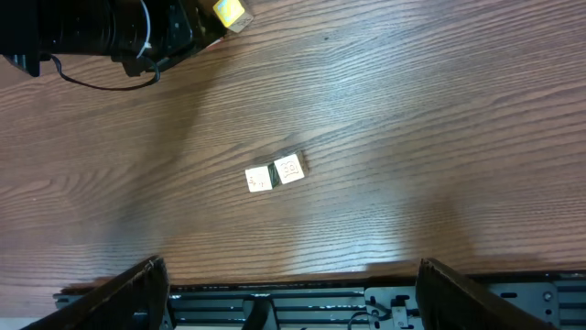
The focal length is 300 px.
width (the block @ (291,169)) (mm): 33
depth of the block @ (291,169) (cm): 35.7
